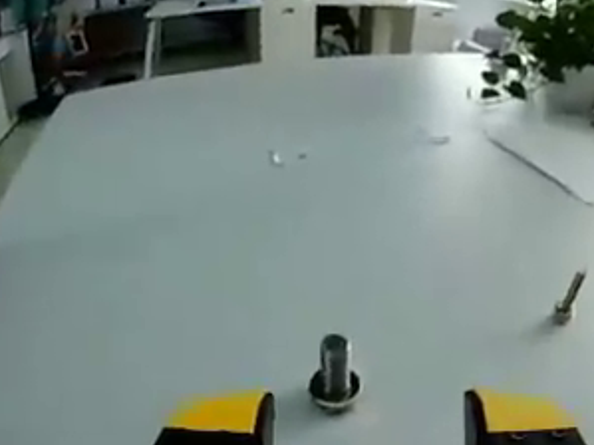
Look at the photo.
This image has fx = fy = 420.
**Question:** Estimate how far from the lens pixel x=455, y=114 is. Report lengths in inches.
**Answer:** Depth: 30.5 inches.

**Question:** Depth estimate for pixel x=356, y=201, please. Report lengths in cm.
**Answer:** 51.6 centimetres from the camera.

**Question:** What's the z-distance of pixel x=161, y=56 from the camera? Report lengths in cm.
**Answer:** It's roughly 490.8 centimetres from the lens.

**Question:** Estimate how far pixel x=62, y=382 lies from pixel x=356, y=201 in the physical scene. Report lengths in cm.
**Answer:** It comes to 38.7 centimetres.

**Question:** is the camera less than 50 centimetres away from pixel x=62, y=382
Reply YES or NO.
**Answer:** YES

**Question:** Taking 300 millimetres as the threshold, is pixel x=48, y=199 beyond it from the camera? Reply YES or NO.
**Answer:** YES

